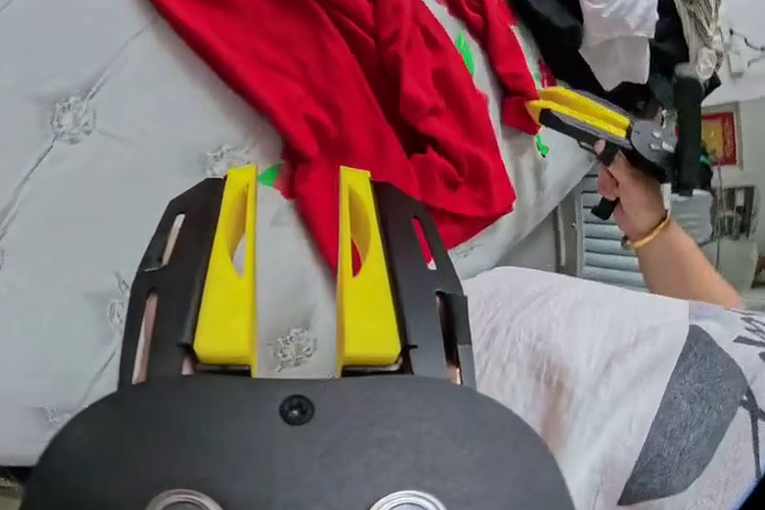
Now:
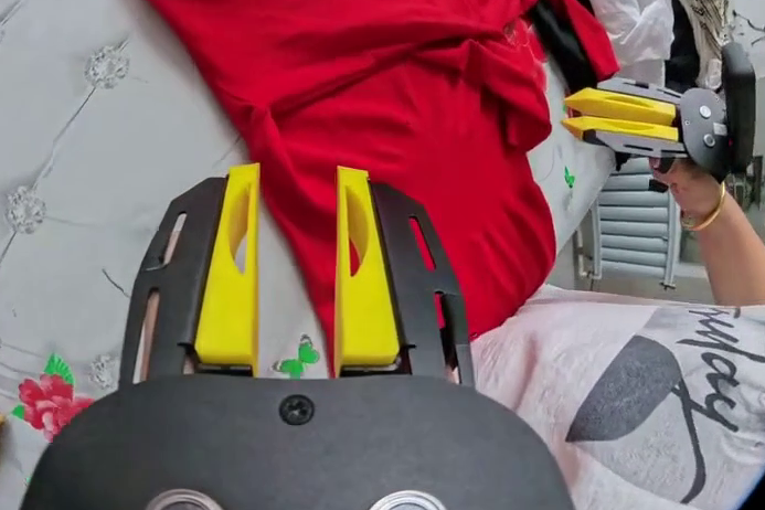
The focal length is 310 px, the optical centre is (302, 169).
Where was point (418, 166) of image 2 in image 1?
[350, 79]
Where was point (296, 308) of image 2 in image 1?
hidden
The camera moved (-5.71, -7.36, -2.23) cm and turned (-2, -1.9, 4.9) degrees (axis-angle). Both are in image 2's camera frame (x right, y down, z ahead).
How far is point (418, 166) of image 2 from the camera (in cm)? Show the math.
Same point in image 1: (350, 79)
Lens distortion: small
Without the rotation = (350, 79) rotated by (2, 1.9, -4.9) degrees = (353, 62)
Shift in y = 62 - 166 = -104 px
Pixels from centre = 62 - 169 = -107 px
Depth = (focal length * move down - pixels from centre * move ahead) / shift = (310 * (-7.36) - (-107) * (-2.23)) / (-104) = (-2281.6 - 238.61) / (-104) = -2520.21 / (-104) = 24.2 cm
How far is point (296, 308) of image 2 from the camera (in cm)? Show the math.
Same point in image 1: hidden, so can't triangulate
Estimated depth ~ 20.1 cm
